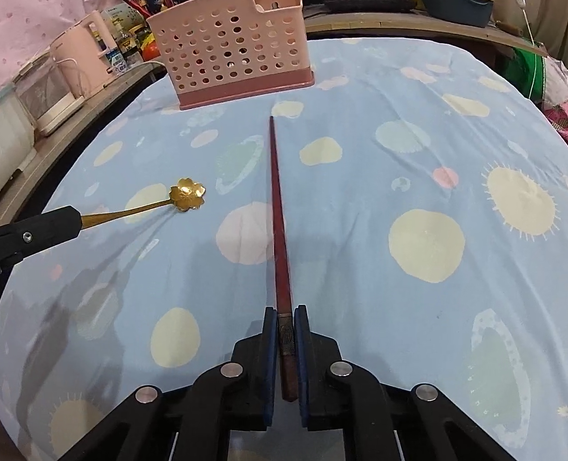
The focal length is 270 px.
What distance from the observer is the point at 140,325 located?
0.146m

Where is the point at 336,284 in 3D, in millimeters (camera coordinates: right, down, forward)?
(27, 27, 138)

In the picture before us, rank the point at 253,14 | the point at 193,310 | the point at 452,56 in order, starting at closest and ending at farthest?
the point at 193,310 < the point at 253,14 < the point at 452,56

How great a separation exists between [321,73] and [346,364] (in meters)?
0.353

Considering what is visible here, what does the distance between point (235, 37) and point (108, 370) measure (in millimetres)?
338

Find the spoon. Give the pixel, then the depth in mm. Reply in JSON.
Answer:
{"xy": [186, 195], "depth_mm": 194}

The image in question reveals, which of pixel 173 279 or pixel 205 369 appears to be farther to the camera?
pixel 173 279

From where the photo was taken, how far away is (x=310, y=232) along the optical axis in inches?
6.38

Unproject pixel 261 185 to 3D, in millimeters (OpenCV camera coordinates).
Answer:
(-16, -33, 198)

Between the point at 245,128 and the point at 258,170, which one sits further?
the point at 245,128

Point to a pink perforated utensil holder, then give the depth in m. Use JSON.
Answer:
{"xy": [236, 51], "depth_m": 0.273}

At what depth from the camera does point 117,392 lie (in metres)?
0.120

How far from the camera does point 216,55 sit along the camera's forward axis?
0.904 feet

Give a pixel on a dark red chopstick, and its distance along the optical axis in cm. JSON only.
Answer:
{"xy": [278, 212], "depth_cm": 17.3}

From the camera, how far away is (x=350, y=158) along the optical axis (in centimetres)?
19.5

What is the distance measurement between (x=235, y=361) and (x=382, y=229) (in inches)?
4.30

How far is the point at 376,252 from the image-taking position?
0.471ft

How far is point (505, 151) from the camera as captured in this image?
0.171 metres

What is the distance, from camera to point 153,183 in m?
0.237

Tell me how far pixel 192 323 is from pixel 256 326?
0.038 metres
